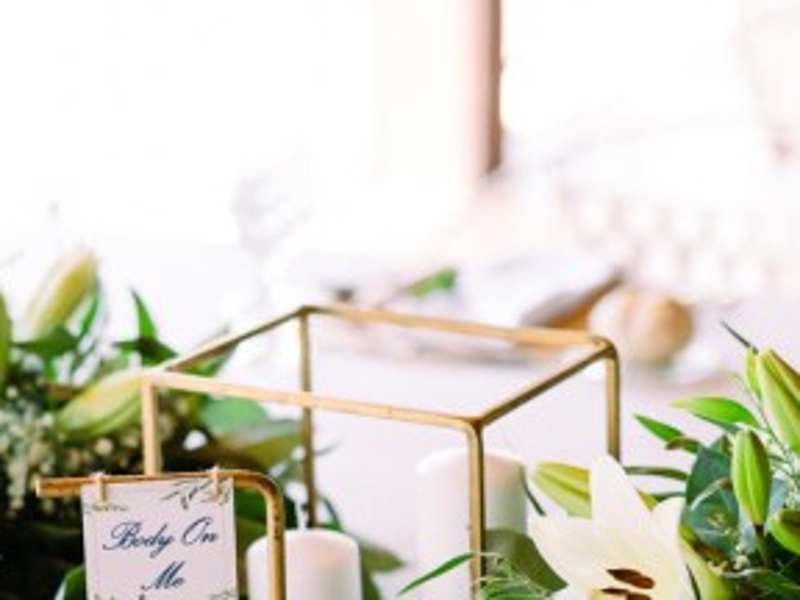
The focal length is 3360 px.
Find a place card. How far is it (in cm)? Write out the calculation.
Pixel: (159, 551)
Endpoints: (84, 551), (231, 551)
Apparent size = 231 - 84 = 147 px
Actual size ≈ 7.4 cm
Depth = focal length · actual size / apparent size = 3360 · 7.4 / 147 = 169.1 cm
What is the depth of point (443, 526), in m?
1.88
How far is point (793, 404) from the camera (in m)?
1.66
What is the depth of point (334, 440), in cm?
236.8
